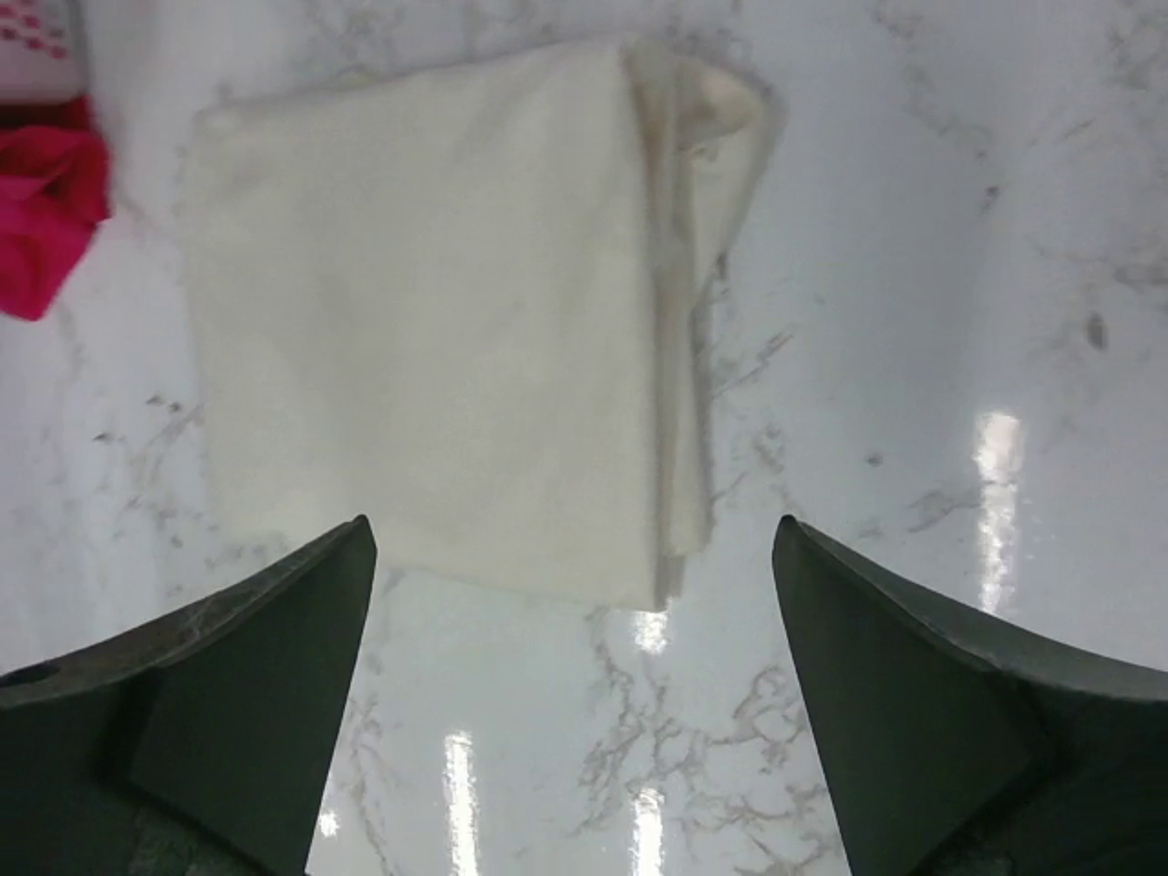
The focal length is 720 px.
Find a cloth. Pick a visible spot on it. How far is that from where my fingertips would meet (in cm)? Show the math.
Where the fingertips would meet: pixel (571, 539), depth ≈ 14.9 cm
Cloth: pixel (448, 265), depth ≈ 29.7 cm
Ahead = object depth - fingertip depth = 29.7 - 14.9 = 14.8 cm
Right of the fingertips ≈ -5.3 cm
Down from the fingertips ≈ -9.3 cm
Straight-line distance = √(ahead² + right² + down²) = √(14.8² + (-5.3)² + (-9.3)²) = 18.3 cm
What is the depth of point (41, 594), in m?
0.538
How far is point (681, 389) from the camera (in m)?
0.284
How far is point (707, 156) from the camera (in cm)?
26.7
